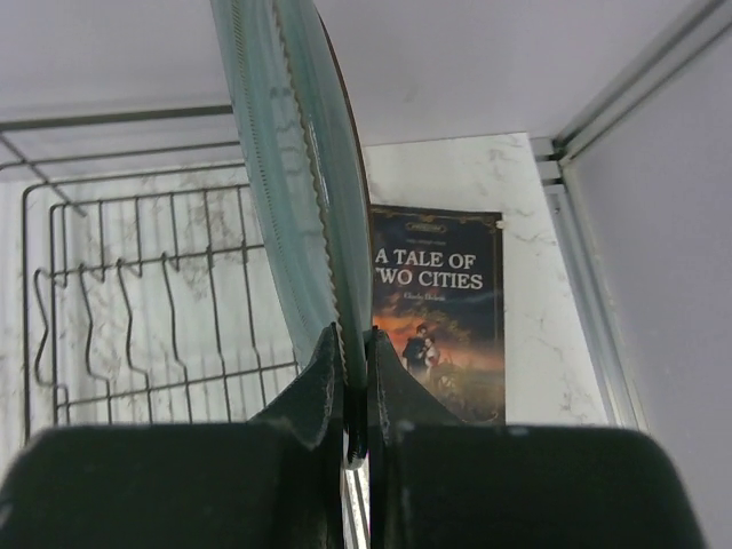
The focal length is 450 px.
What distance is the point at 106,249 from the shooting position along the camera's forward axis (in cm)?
40.7

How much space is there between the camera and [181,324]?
1.315 feet

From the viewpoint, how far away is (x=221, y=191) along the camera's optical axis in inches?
17.17

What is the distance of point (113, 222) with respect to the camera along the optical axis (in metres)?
0.414

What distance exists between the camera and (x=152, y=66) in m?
0.309

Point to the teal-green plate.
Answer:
(286, 172)

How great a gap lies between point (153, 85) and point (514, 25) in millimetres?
272

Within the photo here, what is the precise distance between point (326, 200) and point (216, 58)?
0.850 ft

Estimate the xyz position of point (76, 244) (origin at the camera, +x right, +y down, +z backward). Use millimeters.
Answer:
(-263, -28, -405)

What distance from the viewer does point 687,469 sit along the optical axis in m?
0.436

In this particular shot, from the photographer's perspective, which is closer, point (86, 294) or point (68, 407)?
point (68, 407)

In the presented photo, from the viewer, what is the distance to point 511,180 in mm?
484

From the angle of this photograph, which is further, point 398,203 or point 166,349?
point 398,203

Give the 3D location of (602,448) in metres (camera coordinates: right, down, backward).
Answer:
(0.018, 0.013, -0.033)

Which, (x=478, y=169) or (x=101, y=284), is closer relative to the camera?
(x=101, y=284)

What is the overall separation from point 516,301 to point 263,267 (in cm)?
25.2

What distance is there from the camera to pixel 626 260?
47.7 cm

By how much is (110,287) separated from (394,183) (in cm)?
28.7
